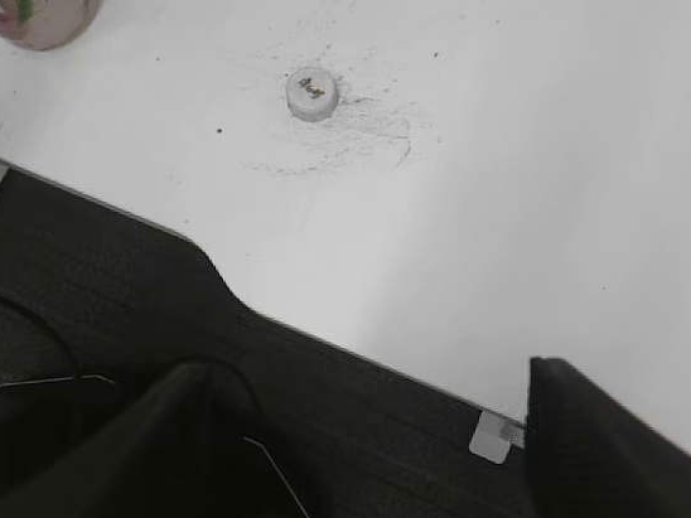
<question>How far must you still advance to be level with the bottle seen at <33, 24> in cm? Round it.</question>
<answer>29 centimetres</answer>
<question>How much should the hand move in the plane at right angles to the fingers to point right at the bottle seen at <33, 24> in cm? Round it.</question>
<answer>19 centimetres to the left; 6 centimetres up</answer>
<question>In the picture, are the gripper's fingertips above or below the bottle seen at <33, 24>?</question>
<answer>below</answer>
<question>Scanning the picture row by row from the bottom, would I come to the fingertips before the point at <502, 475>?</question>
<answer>no</answer>
